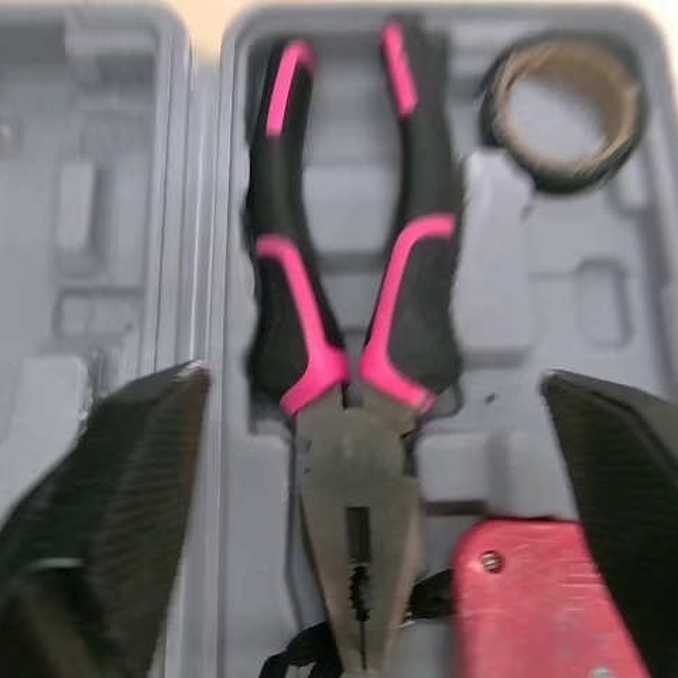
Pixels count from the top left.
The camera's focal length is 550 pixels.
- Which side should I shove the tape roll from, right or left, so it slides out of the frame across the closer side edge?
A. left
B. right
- A.
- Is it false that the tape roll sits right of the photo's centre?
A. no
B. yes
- A.
